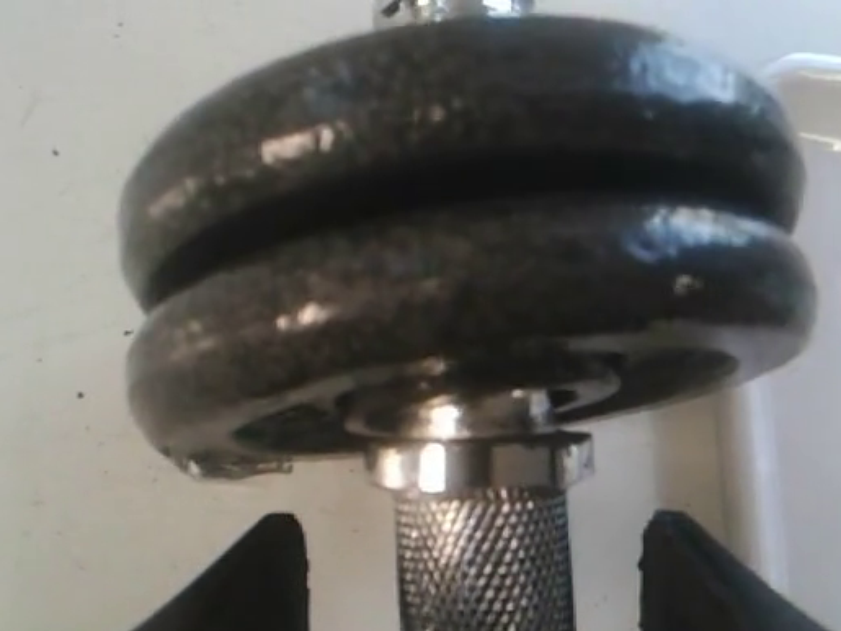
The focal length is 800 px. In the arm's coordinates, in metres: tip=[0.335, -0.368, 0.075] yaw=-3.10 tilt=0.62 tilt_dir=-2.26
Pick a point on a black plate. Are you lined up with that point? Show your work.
Black plate: at (453, 123)
Spot straight below the gripper: (367, 531)
Error right in the image ≈ -0.027 m, ignoring height (the point only appears right of the landing spot because of the viewpoint)
Error up in the image ≈ 0.045 m
Image right, in the arm's axes = (cos(yaw), sin(yaw)) = (cos(-3.10), sin(-3.10)) = (-0.999, -0.042)
Image up, in the arm's axes = (-sin(yaw), cos(yaw)) = (0.042, -0.999)
Move = error right * image right + error up * image up = -0.027 * (-0.999, -0.042) + 0.045 * (0.042, -0.999) = (0.029, -0.044) m
Goal = tip + move = (0.335, -0.368) + (0.029, -0.044) = (0.364, -0.412) m
Distance to move = sqrt(0.029^2 + (-0.044)^2) = 0.053 m
Lined up (within 0.02 m)? 0.053 >= 0.02, so no
